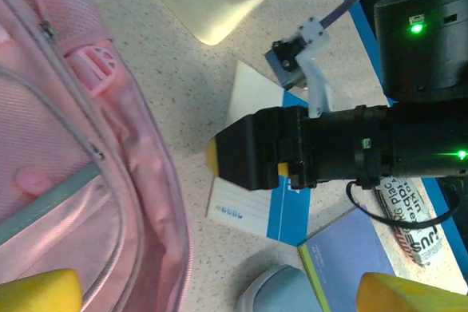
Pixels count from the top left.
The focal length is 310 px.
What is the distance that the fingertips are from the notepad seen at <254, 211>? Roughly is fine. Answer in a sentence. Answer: The notepad seen at <254, 211> lies roughly 25 cm from the fingertips.
